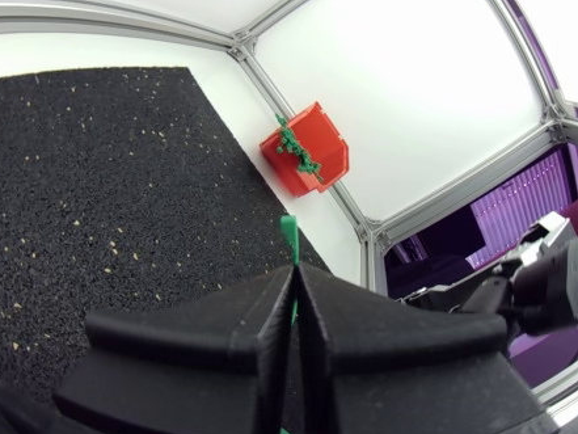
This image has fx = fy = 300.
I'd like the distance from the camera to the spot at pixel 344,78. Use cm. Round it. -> About 75 centimeters from the camera.
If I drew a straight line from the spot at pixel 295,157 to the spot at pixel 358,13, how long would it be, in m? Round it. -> Around 0.49 meters.
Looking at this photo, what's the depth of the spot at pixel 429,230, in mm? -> Looks like 1875 millimeters.
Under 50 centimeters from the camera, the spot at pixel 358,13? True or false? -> False
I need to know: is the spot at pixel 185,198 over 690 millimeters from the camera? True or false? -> False
